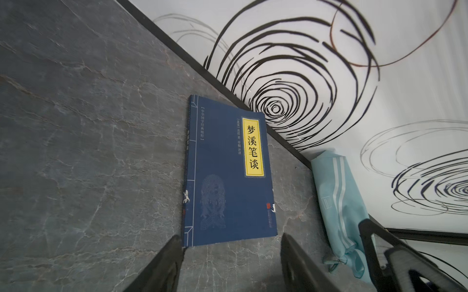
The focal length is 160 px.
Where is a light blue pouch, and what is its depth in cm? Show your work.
Location: (343, 210)
Endpoints: (323, 220), (368, 214)
Span in pixels = sqrt((368 - 323)^2 + (220 - 214)^2) = 45 px
Physical span: about 10.1 cm
Depth = focal length * physical span / span in pixels = 160 * 10.1 / 45 = 35.9 cm
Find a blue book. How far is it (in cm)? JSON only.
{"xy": [228, 212], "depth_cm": 21.3}
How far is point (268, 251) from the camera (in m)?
0.26
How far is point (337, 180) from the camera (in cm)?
36.6
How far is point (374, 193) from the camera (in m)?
0.50
